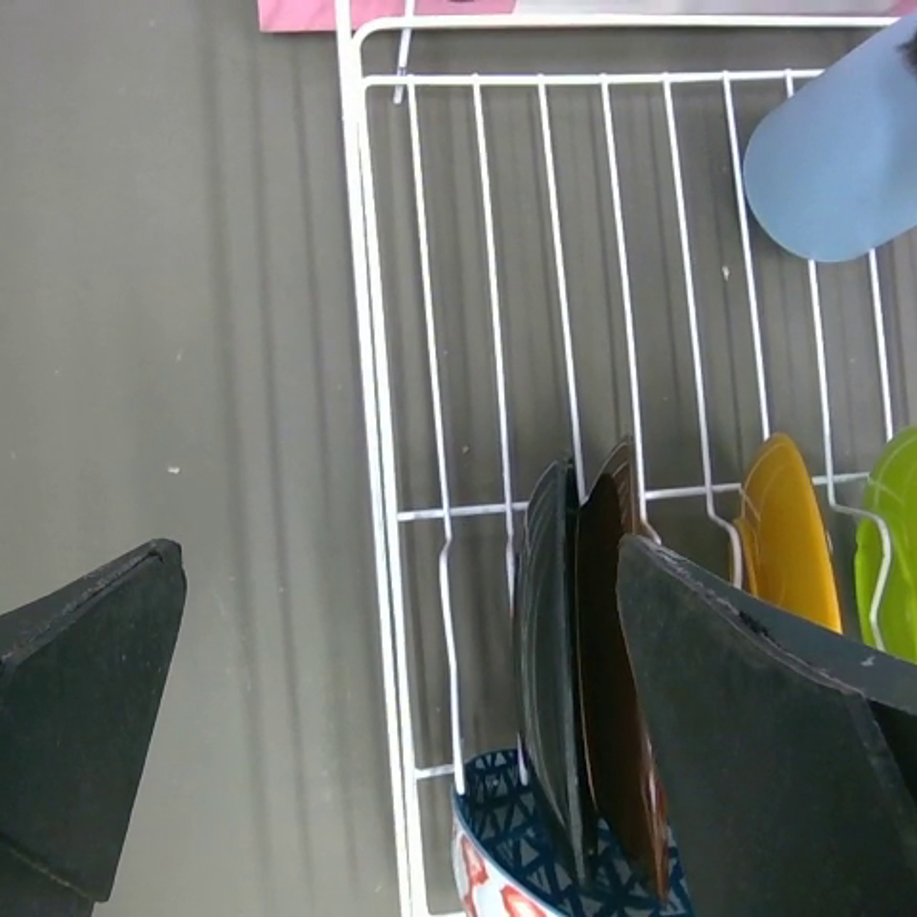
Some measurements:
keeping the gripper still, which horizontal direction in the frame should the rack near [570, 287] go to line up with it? left
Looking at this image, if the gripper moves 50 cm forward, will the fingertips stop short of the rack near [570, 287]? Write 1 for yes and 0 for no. 0
